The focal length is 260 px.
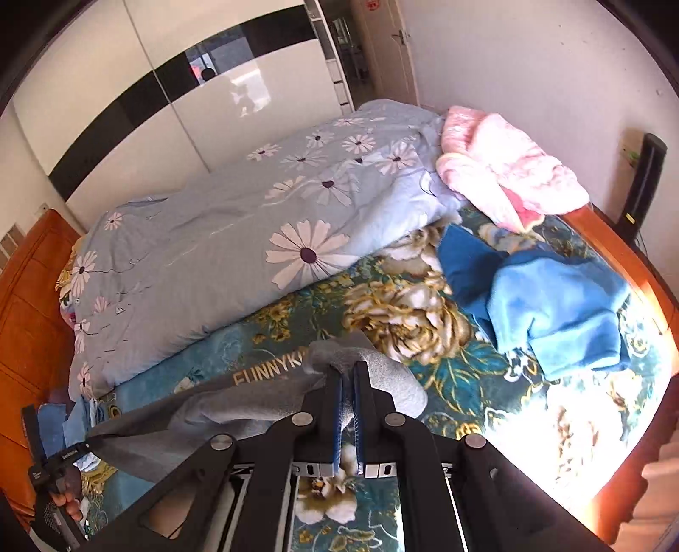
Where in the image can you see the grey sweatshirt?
[255,404]

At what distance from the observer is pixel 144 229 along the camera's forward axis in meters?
1.010

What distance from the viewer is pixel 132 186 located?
116.0 centimetres

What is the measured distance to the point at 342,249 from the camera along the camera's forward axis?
20.77 inches

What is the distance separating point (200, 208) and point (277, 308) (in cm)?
70.8

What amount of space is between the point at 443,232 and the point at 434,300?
0.618 feet

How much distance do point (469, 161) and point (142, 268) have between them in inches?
45.33

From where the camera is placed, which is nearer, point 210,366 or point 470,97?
point 210,366

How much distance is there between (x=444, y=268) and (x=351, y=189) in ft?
1.030

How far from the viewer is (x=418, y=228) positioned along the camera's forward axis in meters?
0.561

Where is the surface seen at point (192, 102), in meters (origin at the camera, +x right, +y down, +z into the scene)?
(-0.890, -1.151, 1.000)

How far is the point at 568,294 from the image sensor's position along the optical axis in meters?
0.309

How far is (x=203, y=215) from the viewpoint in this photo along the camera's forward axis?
0.873 m

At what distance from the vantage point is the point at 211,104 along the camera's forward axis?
1075 millimetres

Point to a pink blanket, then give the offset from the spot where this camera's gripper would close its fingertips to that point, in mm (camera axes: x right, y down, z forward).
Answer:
[505,166], offset (397, -365, 364)

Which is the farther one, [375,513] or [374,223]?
[374,223]

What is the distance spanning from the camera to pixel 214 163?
1355 millimetres

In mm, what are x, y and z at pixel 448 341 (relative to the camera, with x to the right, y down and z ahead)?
(176, 72, 414)

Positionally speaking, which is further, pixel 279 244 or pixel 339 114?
pixel 339 114
